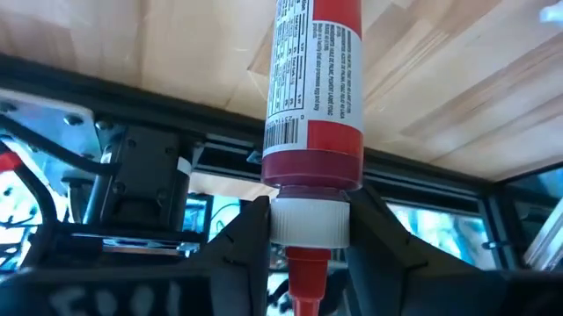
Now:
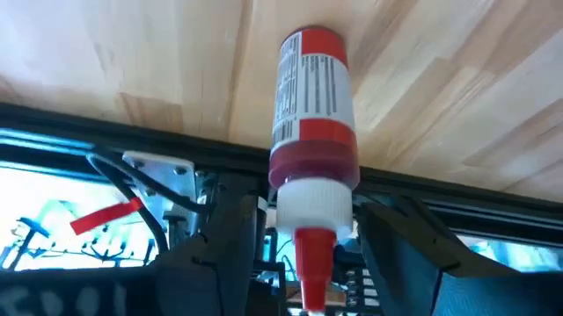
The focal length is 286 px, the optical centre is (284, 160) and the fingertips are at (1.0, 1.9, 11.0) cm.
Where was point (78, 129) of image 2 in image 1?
out of view
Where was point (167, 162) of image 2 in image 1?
[54, 108]
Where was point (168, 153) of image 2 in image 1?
[52, 94]
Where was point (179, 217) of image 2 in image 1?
[84, 179]
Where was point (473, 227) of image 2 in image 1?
[402, 197]
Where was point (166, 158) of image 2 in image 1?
[52, 102]
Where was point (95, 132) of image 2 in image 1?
out of view
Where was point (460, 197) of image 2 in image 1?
[392, 167]
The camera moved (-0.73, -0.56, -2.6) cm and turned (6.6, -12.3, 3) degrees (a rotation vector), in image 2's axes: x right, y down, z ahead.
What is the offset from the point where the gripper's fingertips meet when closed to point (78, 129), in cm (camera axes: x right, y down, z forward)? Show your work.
Same point in image 1: out of view, so can't triangulate
Estimated depth ≈ 20.8 cm
Right of the camera ≈ -15.2 cm
Down from the camera ≈ -2.3 cm
Offset = (right, down, depth) - fingertips = (-15.2, -2.3, 20.8) - (1.0, 1.9, 11.0) = (-16.2, -4.2, 9.8) cm
If I closed now, would that point be between the fingertips? no
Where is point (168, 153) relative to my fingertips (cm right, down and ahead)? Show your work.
Same point in image 1: (52, 94)
Lens distortion: small
Without the rotation = (52, 94) rotated by (-6.6, 12.3, -3) degrees = (141, 143)
Disparity in x = 141 - 168 = -27 px
Pixels from centre = 141 - 284 = -143 px
Depth = (focal length · move right - pixels from centre · move ahead) / disparity = (286 · (-0.73) - (-143) · (-2.6)) / (-27) = (-208.78 - 371.8) / (-27) = -580.58 / (-27) = 21.5 cm
Right of the camera = (x - centre x) · depth / focal length = (168 - 284) · 21.5 / 286 = -8.7 cm
Down from the camera = (y - centre y) · depth / focal length = (153 - 160) · 21.5 / 286 = -0.5 cm
Offset = (right, down, depth) - fingertips = (-8.7, -0.5, 21.5) - (1.0, 1.9, 11.0) = (-9.7, -2.4, 10.5) cm
If I closed now, would that point be between the fingertips? no
